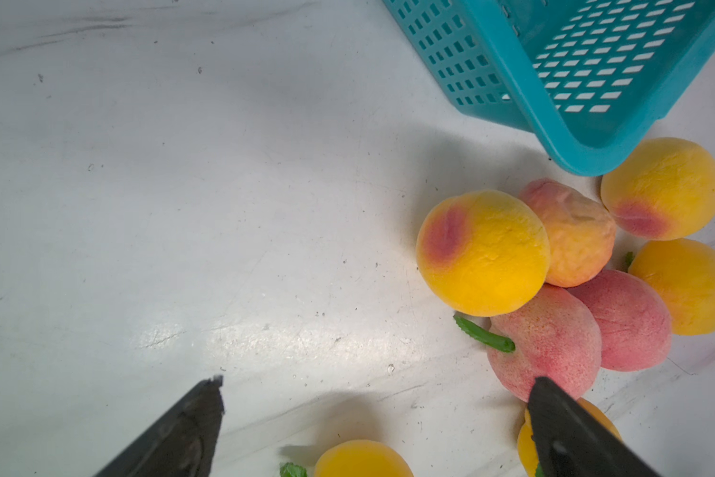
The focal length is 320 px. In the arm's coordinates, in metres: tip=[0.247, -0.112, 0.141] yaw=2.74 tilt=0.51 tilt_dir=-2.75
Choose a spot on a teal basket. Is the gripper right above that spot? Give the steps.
Teal basket: pixel (572, 59)
Spot straight below the gripper: (297, 269)
Error right in the picture: about 0.175 m
Error up in the picture: about 0.131 m
Picture right, in the arm's axes = (cos(yaw), sin(yaw)) = (cos(2.74), sin(2.74)) = (-0.920, 0.391)
Picture up, in the arm's axes = (-sin(yaw), cos(yaw)) = (-0.391, -0.920)
Move = error right * picture right + error up * picture up = 0.175 * (-0.920, 0.391) + 0.131 * (-0.391, -0.920) = (-0.212, -0.052) m
Goal = tip + move = (0.247, -0.112) + (-0.212, -0.052) = (0.035, -0.164) m
Length of the move = sqrt((-0.212)^2 + (-0.052)^2) = 0.218 m
Lined up (within 0.02 m)? 0.218 >= 0.02, so no
